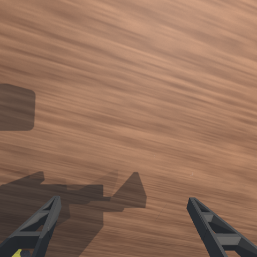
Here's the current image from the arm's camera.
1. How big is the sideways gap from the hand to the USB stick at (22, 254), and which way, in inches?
left 5.4in
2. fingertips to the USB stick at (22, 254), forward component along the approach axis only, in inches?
about 2.5in
